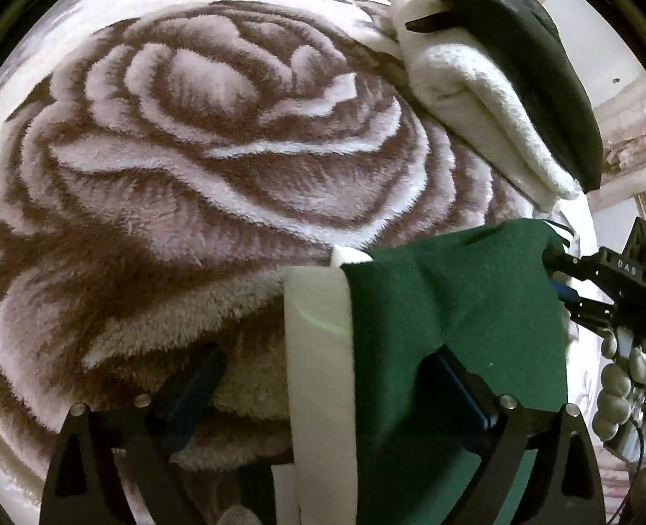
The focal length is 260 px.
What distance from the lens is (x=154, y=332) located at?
0.306ft

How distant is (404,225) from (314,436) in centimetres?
12.3

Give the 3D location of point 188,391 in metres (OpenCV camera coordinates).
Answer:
(-0.046, 0.044, 0.073)

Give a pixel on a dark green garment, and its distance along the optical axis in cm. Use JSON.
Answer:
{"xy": [453, 288], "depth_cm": 10.7}

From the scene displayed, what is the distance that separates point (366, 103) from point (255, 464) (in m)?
0.234

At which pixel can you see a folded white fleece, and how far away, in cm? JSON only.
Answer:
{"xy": [483, 104], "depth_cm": 14.3}

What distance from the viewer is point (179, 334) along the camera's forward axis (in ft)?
0.317

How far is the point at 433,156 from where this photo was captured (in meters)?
0.177

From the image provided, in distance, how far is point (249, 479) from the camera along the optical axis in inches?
3.51

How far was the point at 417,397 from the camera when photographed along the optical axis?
0.092 meters

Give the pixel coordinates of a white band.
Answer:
(316, 344)

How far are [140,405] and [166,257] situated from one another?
64mm

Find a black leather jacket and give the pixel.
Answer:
(547,65)

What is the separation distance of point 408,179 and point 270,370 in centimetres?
14.1

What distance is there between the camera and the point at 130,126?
0.343 feet

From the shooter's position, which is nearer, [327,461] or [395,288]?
[327,461]

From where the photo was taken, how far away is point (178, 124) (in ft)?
0.376

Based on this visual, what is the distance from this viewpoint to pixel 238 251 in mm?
114

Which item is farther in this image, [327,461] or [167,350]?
[167,350]

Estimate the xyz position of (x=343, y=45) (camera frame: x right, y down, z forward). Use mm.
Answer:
(19, -202, 182)

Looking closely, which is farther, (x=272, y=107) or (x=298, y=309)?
(x=272, y=107)
